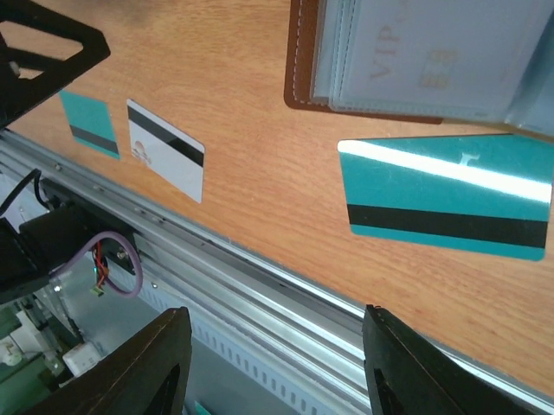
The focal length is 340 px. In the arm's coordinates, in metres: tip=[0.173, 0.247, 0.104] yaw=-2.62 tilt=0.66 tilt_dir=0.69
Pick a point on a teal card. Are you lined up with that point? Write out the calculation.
Teal card: pixel (470, 192)
Where the gripper would land if it went straight down: (400, 191)
Offset right in the image ≈ 0.028 m
Offset up in the image ≈ 0.009 m
Image right, in the arm's axes = (cos(yaw), sin(yaw)) = (cos(-2.62), sin(-2.62)) = (-0.867, -0.498)
Image up, in the arm's axes = (-sin(yaw), cos(yaw)) = (0.498, -0.867)
Move = offset right × image right + offset up × image up = 0.028 × (-0.867, -0.498) + 0.009 × (0.498, -0.867) = (-0.020, -0.022) m
New position = tip + move = (0.173, 0.247) + (-0.020, -0.022) = (0.153, 0.225) m
Length of the move = √((-0.020)² + (-0.022)²) = 0.030 m
Lined up (within 0.02 m)? 0.030 ≥ 0.02, so no
